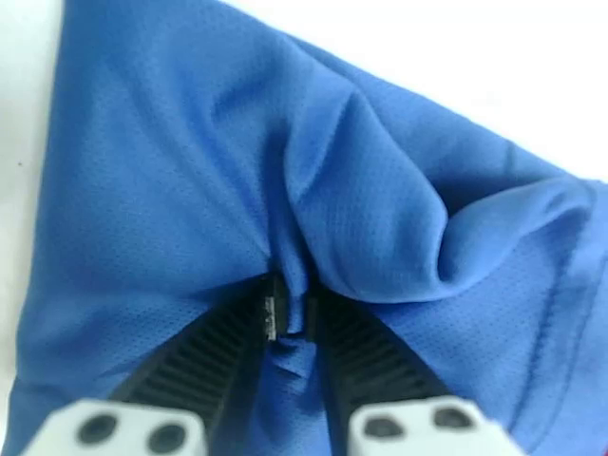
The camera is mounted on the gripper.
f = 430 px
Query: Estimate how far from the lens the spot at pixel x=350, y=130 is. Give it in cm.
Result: Roughly 10 cm.
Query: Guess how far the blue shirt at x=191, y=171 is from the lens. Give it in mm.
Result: The depth is 105 mm.
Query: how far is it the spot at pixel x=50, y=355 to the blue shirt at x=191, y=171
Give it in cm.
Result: I'd say 7 cm.
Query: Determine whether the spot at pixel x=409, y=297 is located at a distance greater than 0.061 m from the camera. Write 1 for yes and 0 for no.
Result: 1
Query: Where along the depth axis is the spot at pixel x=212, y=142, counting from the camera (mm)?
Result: Looks like 103 mm.
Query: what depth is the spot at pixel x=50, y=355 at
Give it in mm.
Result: Estimated at 121 mm.
